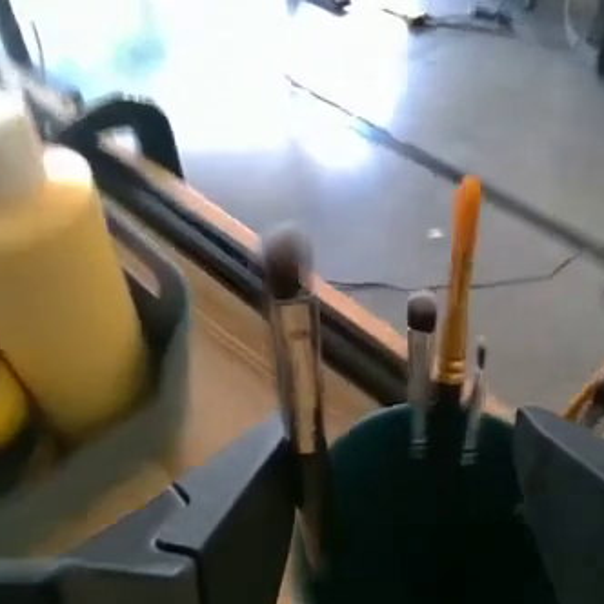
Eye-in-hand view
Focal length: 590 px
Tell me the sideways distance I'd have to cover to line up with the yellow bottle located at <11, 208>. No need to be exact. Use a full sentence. Centering the tool tip on the yellow bottle located at <11, 208> calls for a sideways translation of 11 centimeters left.
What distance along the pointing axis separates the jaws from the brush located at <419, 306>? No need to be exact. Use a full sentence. Depth-wise, along the approach, the brush located at <419, 306> lies in front of the fingers by 6 centimeters.
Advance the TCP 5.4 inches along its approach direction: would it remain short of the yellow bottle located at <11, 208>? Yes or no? no
